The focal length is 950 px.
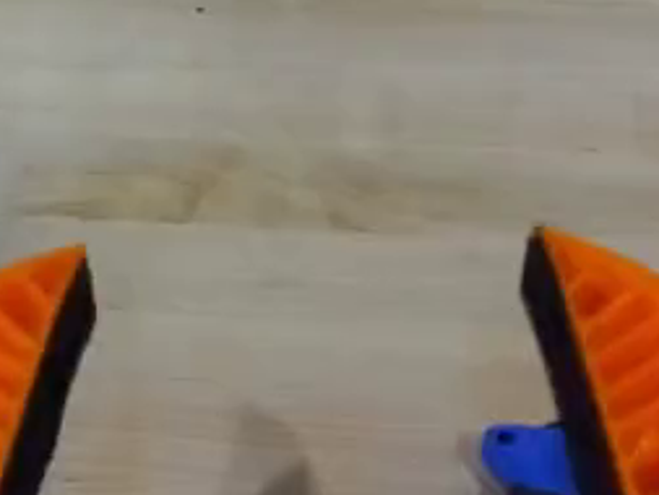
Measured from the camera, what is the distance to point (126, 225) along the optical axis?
45.6 cm

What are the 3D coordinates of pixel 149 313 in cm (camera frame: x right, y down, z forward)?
(-8.3, 3.0, 43.6)

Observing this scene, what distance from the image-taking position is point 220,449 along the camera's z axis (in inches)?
16.08

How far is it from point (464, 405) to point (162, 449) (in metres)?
0.131

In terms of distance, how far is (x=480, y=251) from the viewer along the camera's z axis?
17.66 inches

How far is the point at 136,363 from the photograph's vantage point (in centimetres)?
42.5

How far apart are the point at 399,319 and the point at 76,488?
0.158m

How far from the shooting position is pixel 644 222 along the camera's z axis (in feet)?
1.493

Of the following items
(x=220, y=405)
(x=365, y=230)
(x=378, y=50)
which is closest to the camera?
(x=220, y=405)

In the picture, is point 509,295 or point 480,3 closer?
point 509,295

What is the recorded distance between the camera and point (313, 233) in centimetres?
45.3

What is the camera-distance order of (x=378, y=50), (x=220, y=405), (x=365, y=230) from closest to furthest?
(x=220, y=405) → (x=365, y=230) → (x=378, y=50)

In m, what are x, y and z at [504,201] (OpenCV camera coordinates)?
(0.083, -0.022, 0.461)

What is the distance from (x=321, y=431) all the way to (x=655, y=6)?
0.290m

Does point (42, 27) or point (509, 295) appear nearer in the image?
point (509, 295)

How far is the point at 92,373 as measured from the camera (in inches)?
16.66

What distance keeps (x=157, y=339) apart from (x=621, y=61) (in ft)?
0.902

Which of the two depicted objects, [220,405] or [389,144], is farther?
[389,144]

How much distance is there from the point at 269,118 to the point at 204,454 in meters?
0.173

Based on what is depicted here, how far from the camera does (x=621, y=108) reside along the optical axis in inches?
19.05

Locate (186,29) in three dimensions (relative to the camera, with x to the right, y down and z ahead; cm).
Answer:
(-7.8, -11.8, 51.0)

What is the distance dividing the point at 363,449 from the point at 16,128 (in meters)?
0.240

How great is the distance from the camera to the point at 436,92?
489 mm
